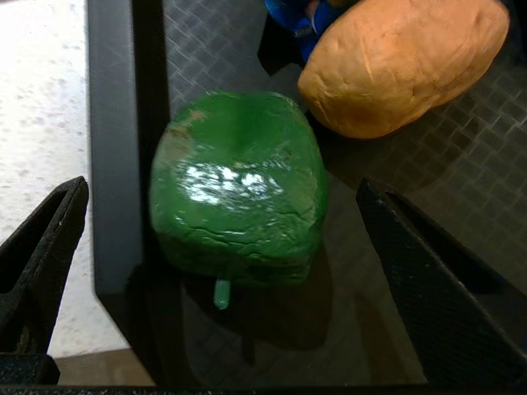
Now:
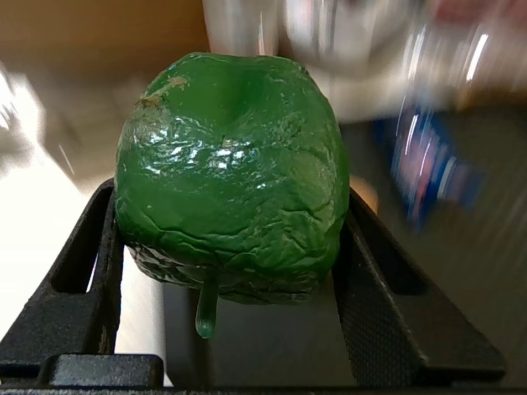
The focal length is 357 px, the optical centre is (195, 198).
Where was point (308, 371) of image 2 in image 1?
[325, 297]
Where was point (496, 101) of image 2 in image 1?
out of view
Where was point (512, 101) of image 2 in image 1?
out of view
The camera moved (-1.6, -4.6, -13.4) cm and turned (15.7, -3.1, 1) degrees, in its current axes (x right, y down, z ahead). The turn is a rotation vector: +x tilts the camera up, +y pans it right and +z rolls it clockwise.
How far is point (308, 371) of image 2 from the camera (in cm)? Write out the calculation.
Same point in image 1: (325, 297)
Lens distortion: small
With the camera's turn undone = (325, 297) rotated by (-15.7, 3.1, -1) degrees = (369, 415)
Disparity in x = 369 - 308 = 61 px
Pixels from centre = 369 - 195 = 174 px
Depth = (focal length · move right - pixels from centre · move ahead) / disparity = (357 · (-1.6) - 174 · (-13.4)) / 61 = (-571.2 - (-2331.6)) / 61 = 1760.4 / 61 = 28.9 cm
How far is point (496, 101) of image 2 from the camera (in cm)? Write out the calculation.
Same point in image 1: out of view, so can't triangulate
Depth ≈ 38.5 cm
